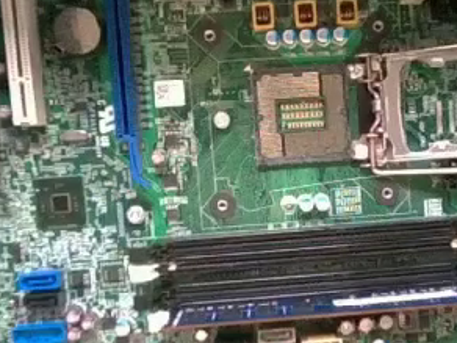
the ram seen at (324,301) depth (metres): 0.269
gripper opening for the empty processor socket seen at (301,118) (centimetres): 3.9
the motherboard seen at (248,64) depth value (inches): 10.7
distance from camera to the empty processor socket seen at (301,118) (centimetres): 27.5
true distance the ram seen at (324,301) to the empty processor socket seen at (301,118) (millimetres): 81
